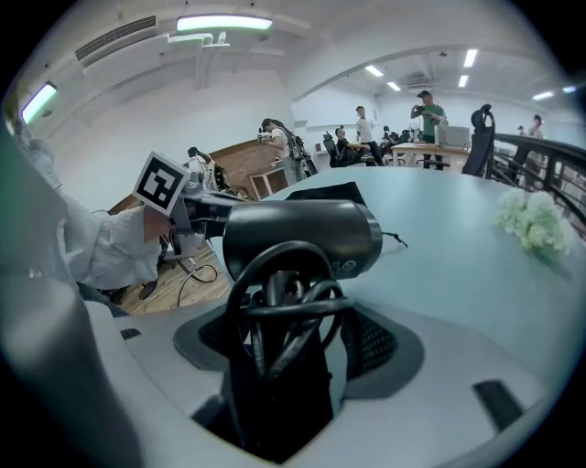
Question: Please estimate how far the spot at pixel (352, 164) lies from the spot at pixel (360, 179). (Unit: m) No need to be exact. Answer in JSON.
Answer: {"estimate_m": 2.95}

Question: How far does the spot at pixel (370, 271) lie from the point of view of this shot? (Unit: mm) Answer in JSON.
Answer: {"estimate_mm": 169}

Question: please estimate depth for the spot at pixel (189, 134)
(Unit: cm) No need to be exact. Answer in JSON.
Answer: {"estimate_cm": 187}

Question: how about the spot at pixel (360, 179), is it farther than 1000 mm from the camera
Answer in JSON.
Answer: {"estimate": false}

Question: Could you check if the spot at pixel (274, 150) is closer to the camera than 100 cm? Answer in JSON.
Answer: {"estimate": false}

